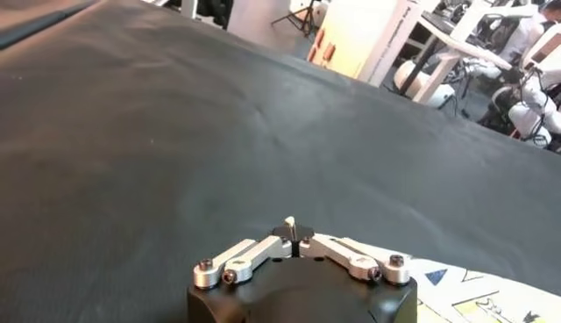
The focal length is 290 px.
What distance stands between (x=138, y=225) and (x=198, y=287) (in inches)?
3.03

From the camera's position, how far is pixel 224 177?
254 mm

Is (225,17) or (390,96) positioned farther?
(225,17)

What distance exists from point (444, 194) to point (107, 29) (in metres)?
0.470

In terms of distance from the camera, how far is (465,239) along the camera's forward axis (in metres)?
0.310

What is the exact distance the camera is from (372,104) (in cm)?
46.9

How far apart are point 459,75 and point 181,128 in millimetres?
2204

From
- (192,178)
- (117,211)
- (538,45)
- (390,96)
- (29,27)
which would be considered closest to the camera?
(117,211)

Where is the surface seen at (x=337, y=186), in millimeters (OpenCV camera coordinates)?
(58, 25, 299)

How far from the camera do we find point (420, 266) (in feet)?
0.790

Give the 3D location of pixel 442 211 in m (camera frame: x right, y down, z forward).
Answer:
(0.186, 0.057, 0.331)

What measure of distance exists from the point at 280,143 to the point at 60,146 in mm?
194

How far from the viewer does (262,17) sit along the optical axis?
10.462ft

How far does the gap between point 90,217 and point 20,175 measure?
0.057 meters

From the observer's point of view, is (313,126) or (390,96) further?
(390,96)

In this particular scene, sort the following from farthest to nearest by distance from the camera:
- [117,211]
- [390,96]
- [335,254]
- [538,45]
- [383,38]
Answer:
[538,45] → [383,38] → [390,96] → [117,211] → [335,254]

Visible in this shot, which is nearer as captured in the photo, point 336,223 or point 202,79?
point 336,223

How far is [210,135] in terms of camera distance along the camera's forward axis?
0.940 feet

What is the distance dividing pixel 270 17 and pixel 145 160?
349.6 cm

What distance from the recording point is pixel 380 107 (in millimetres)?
474

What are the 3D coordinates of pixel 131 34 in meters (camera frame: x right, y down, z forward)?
(-0.192, -0.164, 0.367)

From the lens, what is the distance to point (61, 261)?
0.166m

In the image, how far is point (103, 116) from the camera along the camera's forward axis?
256 millimetres
